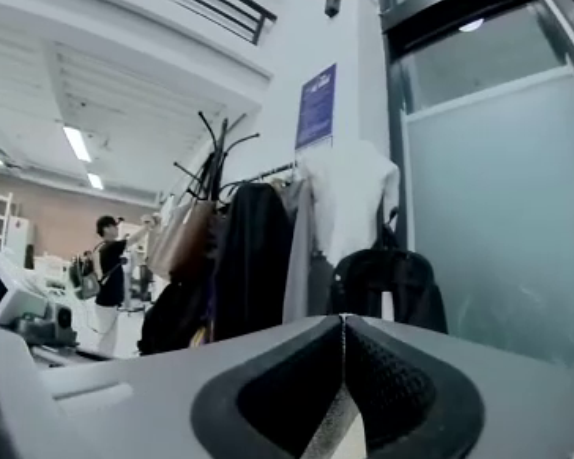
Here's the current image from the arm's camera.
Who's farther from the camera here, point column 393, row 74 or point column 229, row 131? The farther one is point column 229, row 131.
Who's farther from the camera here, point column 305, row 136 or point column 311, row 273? The farther one is point column 305, row 136.
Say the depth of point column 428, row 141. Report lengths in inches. 38.9 inches, roughly.
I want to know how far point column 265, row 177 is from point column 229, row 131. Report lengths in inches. Around 60.6 inches.
